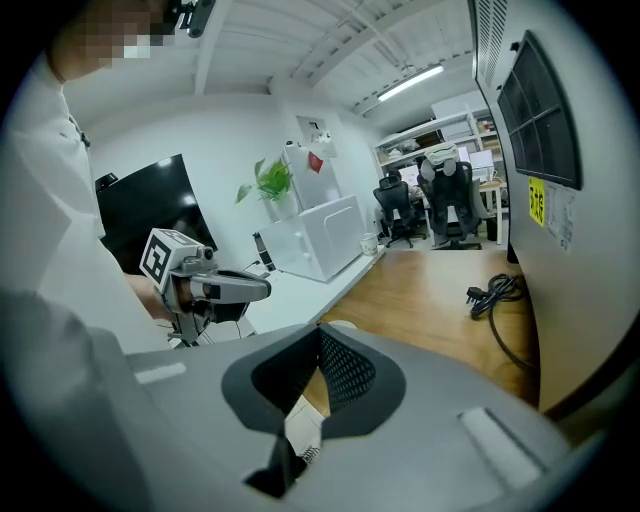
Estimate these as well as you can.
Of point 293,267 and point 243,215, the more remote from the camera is point 243,215.
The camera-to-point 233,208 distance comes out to 123 centimeters.
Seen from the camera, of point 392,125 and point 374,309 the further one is point 392,125.
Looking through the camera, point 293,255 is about 61 centimeters away.
